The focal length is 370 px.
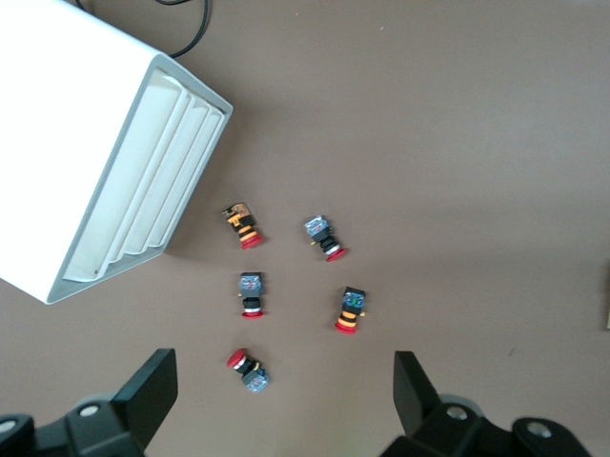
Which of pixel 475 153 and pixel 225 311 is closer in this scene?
pixel 475 153

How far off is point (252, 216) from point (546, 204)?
500mm

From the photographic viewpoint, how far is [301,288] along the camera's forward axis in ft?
2.150

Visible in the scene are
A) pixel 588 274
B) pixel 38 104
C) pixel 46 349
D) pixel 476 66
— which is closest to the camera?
pixel 38 104

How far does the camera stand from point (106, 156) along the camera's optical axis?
13.68 inches

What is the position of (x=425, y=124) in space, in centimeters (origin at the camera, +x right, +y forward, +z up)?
(19.4, 60.7, 17.9)

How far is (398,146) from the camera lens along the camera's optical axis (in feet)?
2.014

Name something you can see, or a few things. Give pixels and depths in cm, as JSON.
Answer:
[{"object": "red push button", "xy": [249, 369], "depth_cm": 66.0}]

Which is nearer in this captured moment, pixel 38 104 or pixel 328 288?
pixel 38 104

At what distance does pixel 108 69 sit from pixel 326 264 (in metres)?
0.430

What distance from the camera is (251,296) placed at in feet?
2.077

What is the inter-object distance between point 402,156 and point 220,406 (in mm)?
566

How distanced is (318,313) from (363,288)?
0.303ft

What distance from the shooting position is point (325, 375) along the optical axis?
0.678 meters

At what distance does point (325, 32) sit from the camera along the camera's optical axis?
1.946ft

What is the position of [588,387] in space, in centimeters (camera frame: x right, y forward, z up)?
(50.5, 66.0, -28.0)

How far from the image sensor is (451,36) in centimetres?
58.6

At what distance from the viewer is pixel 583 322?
643 mm
